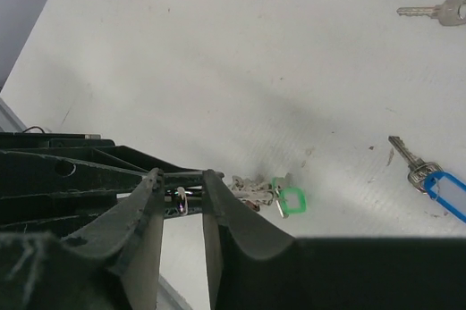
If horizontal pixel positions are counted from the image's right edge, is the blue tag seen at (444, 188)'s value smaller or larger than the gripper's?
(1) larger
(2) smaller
2
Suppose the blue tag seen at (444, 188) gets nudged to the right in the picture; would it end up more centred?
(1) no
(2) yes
1
